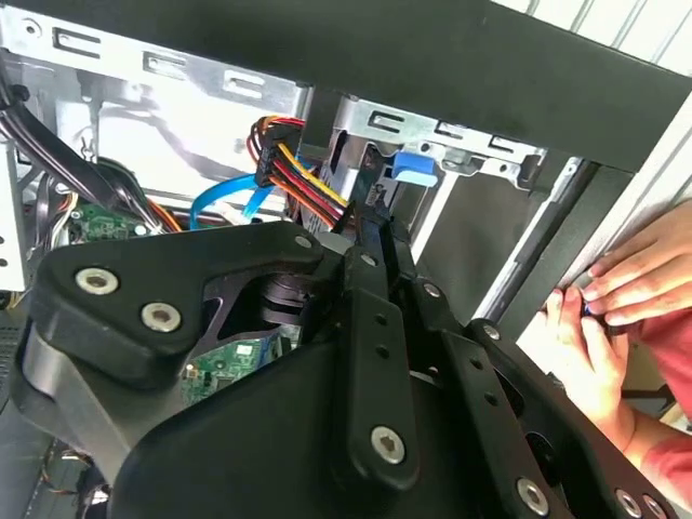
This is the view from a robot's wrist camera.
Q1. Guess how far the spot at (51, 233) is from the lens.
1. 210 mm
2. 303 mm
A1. 2.

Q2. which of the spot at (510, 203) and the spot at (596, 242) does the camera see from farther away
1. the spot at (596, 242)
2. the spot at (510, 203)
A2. 1.

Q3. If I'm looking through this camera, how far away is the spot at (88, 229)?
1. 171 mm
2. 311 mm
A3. 2.

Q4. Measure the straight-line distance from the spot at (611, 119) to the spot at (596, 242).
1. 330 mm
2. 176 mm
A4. 1.

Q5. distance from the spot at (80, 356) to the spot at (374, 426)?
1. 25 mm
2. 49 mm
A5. 2.

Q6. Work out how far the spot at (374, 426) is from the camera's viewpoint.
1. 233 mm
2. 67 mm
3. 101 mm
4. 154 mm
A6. 2.

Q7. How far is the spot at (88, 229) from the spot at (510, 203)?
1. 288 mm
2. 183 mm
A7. 1.

